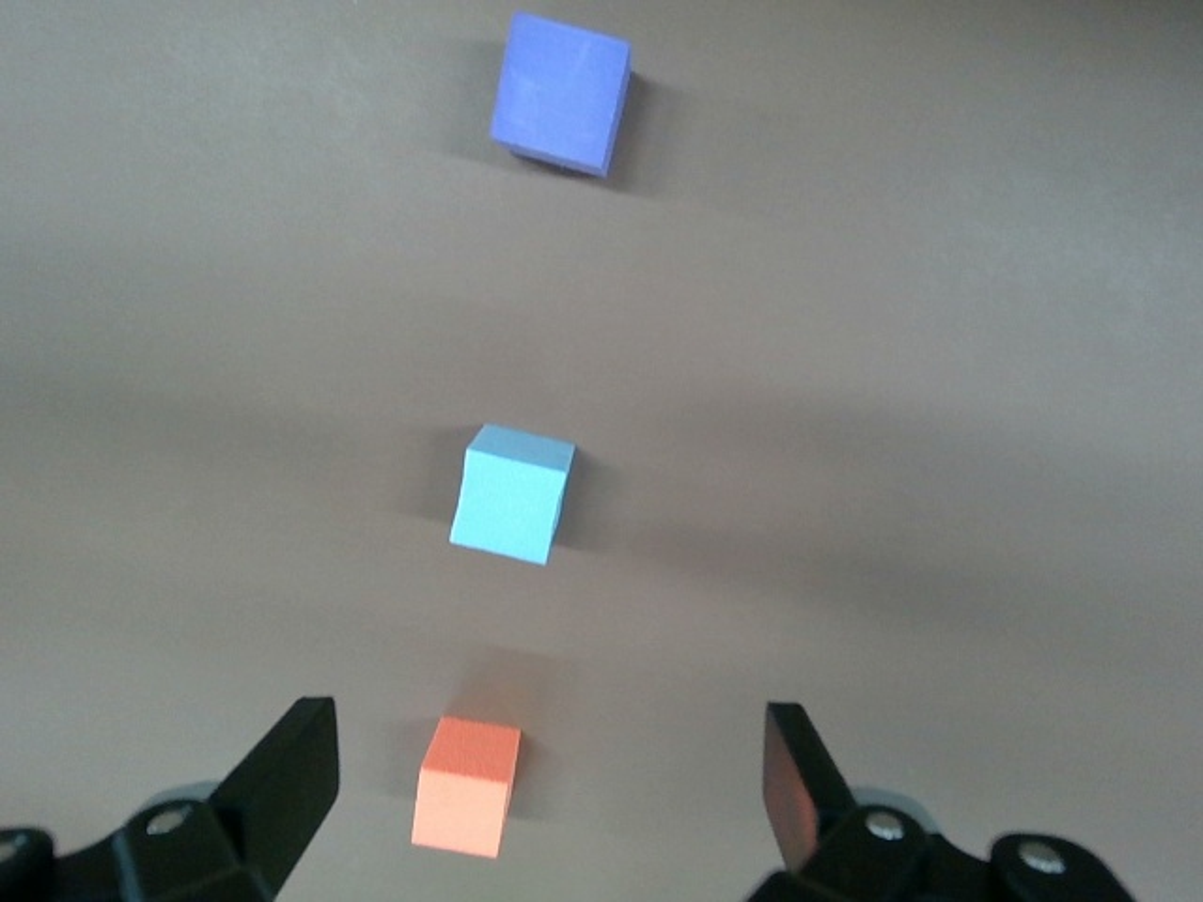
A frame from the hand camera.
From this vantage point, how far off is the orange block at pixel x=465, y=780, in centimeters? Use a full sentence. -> From the lens, the orange block at pixel x=465, y=780 is about 49 cm away.
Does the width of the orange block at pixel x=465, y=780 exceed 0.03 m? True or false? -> true
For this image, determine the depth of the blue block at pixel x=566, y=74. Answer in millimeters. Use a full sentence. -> The blue block at pixel x=566, y=74 sits 361 mm from the camera.
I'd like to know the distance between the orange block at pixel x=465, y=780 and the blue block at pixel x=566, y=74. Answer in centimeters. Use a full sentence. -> The 3D distance between the orange block at pixel x=465, y=780 and the blue block at pixel x=566, y=74 comes to 43 cm.
